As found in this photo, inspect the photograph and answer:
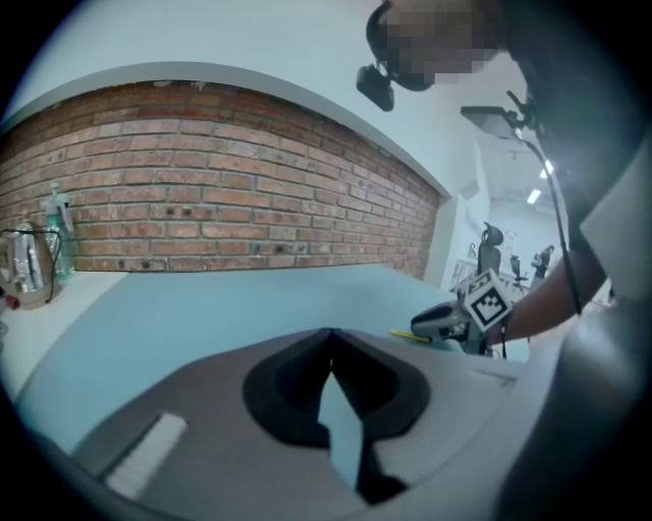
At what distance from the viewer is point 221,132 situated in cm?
36.6

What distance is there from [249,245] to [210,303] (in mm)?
263

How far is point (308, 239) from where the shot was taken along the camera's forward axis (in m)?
0.654

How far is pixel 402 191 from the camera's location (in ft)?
3.026

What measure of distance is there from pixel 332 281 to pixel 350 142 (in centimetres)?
64.0

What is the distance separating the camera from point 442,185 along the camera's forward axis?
959 mm

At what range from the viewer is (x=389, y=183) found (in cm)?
83.2

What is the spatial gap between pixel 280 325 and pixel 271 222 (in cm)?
38.4

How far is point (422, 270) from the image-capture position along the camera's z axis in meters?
1.409

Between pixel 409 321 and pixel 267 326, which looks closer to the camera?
pixel 267 326

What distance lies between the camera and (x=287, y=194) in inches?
21.85

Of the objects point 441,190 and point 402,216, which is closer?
point 402,216

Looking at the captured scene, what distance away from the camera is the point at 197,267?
44.5cm

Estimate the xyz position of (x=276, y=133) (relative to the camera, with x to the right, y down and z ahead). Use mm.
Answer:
(-182, -450, 460)

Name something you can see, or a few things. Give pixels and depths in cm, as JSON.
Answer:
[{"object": "knife", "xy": [404, 333], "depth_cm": 31.8}]

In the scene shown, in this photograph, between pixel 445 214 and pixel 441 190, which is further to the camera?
pixel 445 214

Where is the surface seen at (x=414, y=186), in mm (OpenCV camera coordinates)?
(636, -512, 980)

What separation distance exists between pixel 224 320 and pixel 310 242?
1.487 ft
